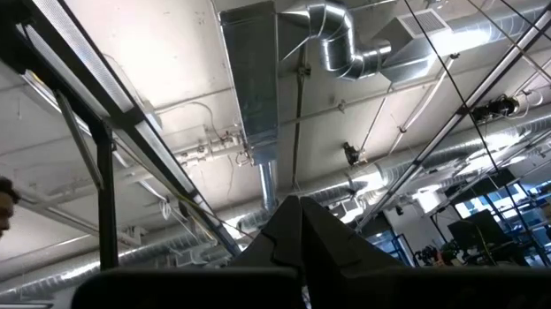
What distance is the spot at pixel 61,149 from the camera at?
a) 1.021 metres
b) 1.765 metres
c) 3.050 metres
b)

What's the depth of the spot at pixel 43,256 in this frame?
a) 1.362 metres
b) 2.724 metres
b)

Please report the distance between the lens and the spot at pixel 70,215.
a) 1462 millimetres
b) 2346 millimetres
b)

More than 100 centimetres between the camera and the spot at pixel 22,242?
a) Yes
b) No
a)

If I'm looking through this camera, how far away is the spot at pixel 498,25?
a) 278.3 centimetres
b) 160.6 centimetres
b)

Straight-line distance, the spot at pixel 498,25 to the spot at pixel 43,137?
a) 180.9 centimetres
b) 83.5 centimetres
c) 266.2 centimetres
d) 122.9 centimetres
c)

